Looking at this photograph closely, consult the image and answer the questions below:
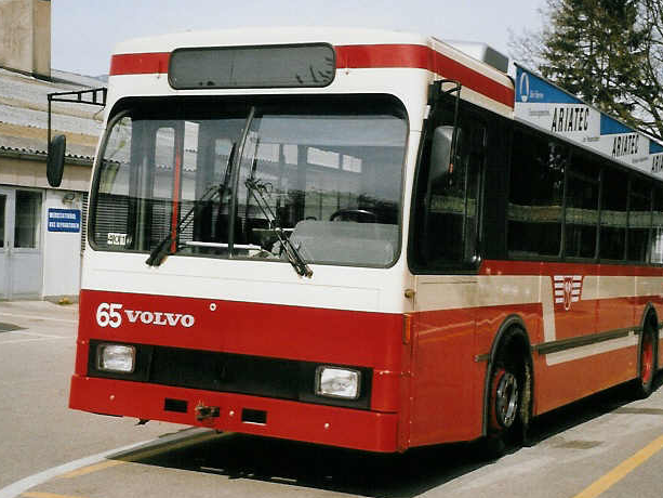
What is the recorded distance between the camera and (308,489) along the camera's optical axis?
7.01m

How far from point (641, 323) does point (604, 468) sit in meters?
4.88

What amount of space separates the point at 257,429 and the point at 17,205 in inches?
779

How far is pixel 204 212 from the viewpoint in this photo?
22.8 ft

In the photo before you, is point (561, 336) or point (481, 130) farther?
point (561, 336)

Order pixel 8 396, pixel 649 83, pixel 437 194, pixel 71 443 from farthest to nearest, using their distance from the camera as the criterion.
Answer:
pixel 649 83 → pixel 8 396 → pixel 71 443 → pixel 437 194

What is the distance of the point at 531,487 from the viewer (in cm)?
730

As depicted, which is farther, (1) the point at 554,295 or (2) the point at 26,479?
(1) the point at 554,295

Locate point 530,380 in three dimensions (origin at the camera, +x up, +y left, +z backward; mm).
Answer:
(-1106, -1674, -8718)

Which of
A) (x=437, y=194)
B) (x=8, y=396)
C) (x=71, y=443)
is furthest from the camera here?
(x=8, y=396)

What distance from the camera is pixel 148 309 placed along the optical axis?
278 inches

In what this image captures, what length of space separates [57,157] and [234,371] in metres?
2.21

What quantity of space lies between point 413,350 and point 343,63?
1906 mm

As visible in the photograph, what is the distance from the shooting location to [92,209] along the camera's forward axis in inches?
292

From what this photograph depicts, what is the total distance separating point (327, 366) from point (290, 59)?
2047 millimetres

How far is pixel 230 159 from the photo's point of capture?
22.6ft

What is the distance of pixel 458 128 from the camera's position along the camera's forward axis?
678cm

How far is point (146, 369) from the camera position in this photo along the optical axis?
7028 mm

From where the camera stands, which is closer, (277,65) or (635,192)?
(277,65)

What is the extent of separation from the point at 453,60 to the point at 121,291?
2.77 m

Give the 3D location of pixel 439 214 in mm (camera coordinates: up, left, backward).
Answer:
(227, -722, -6913)

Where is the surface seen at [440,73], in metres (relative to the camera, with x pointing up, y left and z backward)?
(1.16, -0.72, -6.81)

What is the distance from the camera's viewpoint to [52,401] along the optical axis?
1090 centimetres
